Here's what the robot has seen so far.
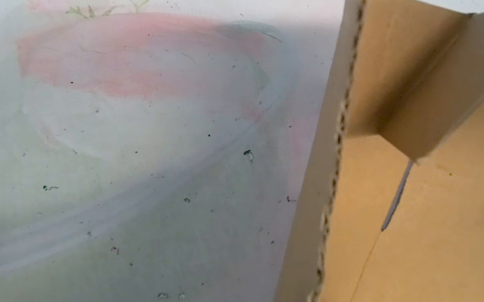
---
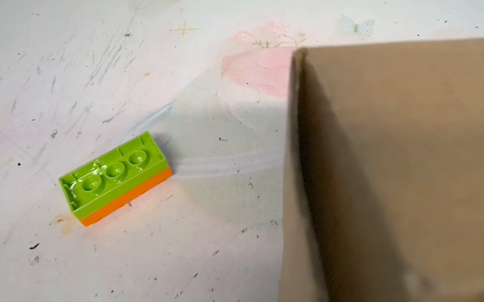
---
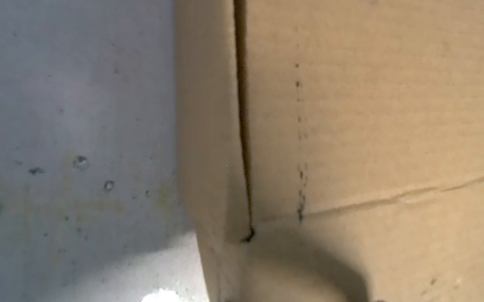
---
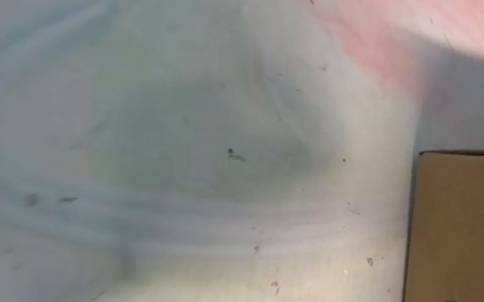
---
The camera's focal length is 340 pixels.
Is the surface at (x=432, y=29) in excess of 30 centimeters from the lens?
no

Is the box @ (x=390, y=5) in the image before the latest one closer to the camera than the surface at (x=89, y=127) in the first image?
yes

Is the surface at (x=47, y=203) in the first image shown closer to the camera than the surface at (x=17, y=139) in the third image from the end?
yes

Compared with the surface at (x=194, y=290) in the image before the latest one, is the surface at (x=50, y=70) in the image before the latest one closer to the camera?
yes

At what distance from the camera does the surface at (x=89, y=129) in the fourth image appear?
approximately 12.1 centimeters

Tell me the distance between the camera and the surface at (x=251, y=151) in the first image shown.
approximately 22.9 centimeters

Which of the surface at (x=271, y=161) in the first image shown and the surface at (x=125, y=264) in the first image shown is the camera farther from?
the surface at (x=271, y=161) in the first image shown

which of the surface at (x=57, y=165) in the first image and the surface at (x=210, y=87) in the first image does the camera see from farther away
the surface at (x=210, y=87) in the first image

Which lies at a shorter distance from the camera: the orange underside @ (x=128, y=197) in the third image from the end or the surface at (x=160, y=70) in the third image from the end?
the orange underside @ (x=128, y=197) in the third image from the end

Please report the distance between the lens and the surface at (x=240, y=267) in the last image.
approximately 13.2 centimeters

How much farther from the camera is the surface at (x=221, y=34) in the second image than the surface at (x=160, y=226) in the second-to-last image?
25.4 centimeters

